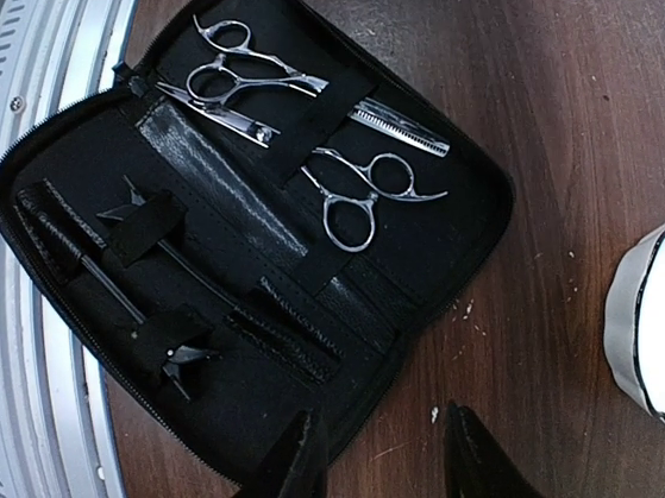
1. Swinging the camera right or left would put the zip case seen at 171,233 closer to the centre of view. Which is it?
Left
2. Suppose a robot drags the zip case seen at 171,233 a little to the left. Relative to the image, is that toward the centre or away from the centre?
Away from the centre
